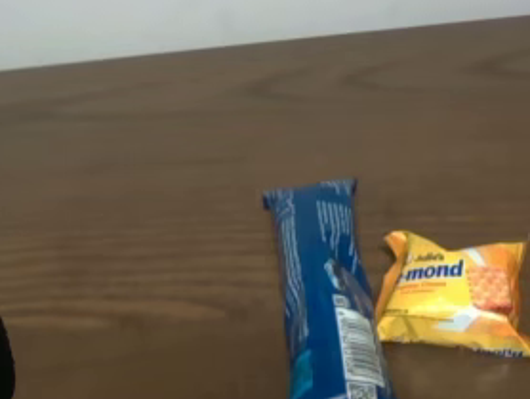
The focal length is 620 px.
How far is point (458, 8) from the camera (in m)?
0.604
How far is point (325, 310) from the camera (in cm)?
26.3
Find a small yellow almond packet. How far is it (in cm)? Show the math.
Pixel: (448, 294)
Opposite edges: (384, 287), (519, 300)
Apparent span = sqrt((519 - 384)**2 + (300 - 287)**2) = 136 px
Physical span ~ 6.0 cm
Distance = focal length * physical span / apparent span = 620 * 6.0 / 136 = 27.4 cm
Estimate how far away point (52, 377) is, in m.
0.297
